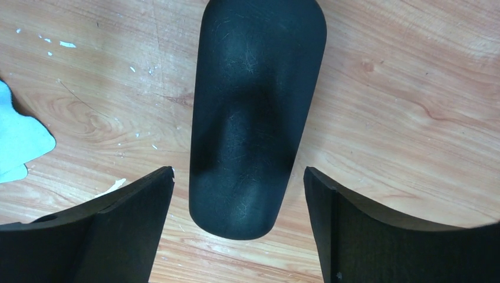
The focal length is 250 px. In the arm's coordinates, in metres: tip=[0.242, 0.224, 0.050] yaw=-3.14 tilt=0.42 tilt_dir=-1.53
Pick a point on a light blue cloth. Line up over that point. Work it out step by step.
Light blue cloth: at (26, 140)
Where the gripper would land: (237, 173)
Error right in the picture ≈ -0.150 m
Error up in the picture ≈ 0.005 m
Picture right, in the arm's axes = (cos(yaw), sin(yaw)) = (cos(-3.14), sin(-3.14)) = (-1.000, -0.002)
Picture up, in the arm's axes = (-sin(yaw), cos(yaw)) = (0.002, -1.000)
Move = error right * picture right + error up * picture up = -0.150 * (-1.000, -0.002) + 0.005 * (0.002, -1.000) = (0.150, -0.005) m
Target = tip + move = (0.242, 0.224) + (0.150, -0.005) = (0.392, 0.219) m
Distance to move = sqrt(0.150^2 + (-0.005)^2) = 0.150 m
Lined up already (within 0.02 m)? 0.150 >= 0.02, so no
